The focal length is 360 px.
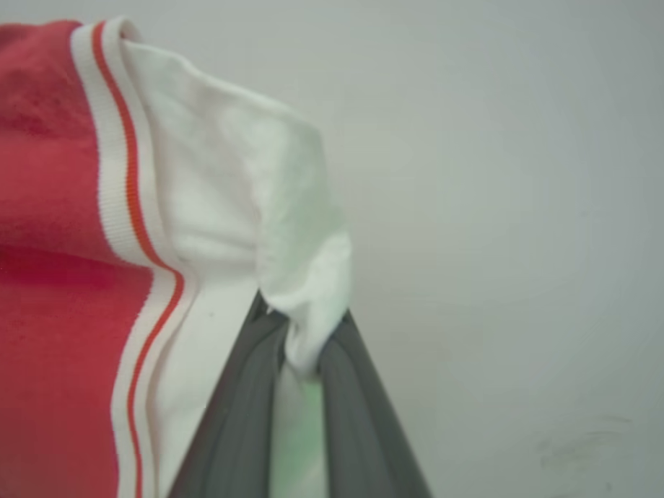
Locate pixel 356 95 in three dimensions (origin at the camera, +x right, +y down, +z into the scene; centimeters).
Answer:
(1.7, -10.6, 24.3)

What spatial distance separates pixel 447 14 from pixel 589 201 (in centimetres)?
14.6

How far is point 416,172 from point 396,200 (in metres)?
0.022

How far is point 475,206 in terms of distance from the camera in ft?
0.736

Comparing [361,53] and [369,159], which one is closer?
[361,53]

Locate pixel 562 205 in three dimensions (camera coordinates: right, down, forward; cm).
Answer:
(14.3, -2.7, 23.0)

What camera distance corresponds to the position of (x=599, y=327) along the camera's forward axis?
0.806 ft

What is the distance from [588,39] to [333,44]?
5.71 inches

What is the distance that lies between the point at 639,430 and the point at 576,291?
0.154 m

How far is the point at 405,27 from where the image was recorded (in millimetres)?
197

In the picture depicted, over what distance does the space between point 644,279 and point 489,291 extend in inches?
4.79

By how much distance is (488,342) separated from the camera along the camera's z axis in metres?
0.225

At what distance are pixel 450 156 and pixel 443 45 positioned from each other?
65 millimetres

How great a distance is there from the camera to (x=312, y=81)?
0.813 ft

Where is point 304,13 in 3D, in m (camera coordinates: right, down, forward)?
(-0.018, -0.156, 0.227)

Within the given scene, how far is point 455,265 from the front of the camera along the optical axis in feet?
0.723

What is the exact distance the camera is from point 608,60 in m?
0.205

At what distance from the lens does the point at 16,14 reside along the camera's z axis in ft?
0.742

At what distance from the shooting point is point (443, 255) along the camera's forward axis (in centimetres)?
22.1
